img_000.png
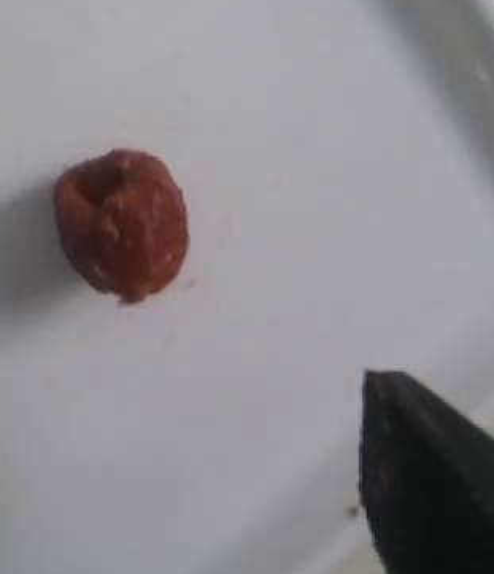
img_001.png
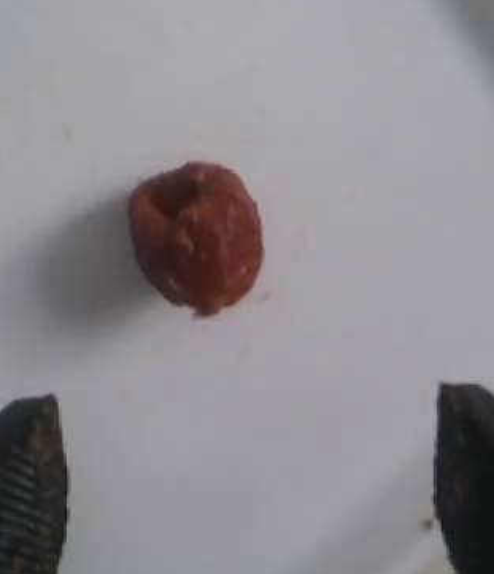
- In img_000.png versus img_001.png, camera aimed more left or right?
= right
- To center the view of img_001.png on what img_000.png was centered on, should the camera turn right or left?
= right
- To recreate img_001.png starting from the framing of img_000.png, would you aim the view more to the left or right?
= left
